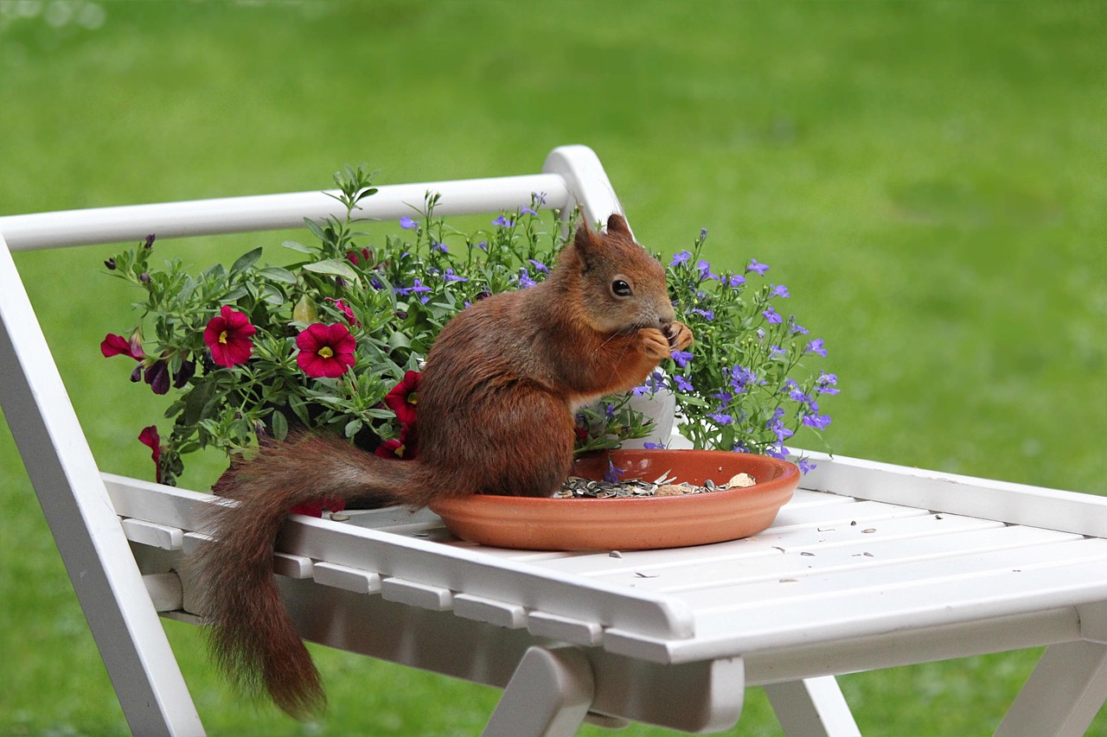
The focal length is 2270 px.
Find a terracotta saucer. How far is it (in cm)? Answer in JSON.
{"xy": [633, 511], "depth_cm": 136.9}
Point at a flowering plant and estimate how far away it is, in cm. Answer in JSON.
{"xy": [394, 316], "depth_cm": 156.7}
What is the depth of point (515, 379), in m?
1.401
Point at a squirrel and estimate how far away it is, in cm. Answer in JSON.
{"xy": [458, 436], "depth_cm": 139.4}
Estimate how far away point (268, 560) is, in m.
1.366
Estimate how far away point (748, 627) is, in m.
1.192
